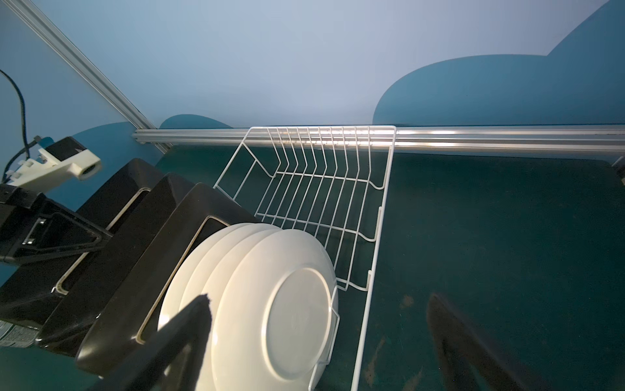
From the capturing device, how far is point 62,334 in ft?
0.756

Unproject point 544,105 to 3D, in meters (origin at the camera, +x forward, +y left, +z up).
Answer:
(0.352, -0.371, 0.108)

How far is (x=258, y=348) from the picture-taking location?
0.221 m

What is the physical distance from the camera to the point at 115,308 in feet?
0.727

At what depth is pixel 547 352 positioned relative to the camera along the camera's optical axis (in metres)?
0.263

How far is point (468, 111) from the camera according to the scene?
399 mm

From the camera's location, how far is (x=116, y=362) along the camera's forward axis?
215 millimetres

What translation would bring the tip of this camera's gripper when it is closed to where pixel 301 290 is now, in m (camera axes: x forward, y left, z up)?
(0.176, 0.014, -0.079)

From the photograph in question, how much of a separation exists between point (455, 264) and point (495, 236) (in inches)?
3.07

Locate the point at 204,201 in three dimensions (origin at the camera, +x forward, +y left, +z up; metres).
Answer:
(0.296, 0.148, -0.029)

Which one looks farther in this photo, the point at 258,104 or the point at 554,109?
the point at 258,104

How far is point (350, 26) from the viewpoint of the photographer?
35.6 centimetres

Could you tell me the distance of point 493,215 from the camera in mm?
365

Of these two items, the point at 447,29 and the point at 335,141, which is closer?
the point at 447,29

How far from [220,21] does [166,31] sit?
0.149 meters

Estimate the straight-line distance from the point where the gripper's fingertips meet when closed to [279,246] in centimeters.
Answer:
18.7

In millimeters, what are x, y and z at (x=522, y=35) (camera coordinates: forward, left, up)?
(298, -285, 181)

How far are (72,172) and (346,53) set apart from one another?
423 mm

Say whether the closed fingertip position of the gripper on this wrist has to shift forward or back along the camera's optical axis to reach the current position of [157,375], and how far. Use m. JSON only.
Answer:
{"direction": "back", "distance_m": 0.029}

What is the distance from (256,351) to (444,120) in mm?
458

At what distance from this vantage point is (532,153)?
0.358 metres

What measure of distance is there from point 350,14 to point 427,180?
309 mm

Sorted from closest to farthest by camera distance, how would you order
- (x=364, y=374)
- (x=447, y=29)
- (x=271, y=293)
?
1. (x=271, y=293)
2. (x=364, y=374)
3. (x=447, y=29)

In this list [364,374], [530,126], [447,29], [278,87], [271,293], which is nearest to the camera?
[271,293]

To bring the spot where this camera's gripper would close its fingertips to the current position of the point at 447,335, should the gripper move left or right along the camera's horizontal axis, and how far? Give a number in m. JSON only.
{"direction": "right", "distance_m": 0.051}

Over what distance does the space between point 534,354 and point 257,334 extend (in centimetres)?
33.0

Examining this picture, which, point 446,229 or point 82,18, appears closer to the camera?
point 446,229
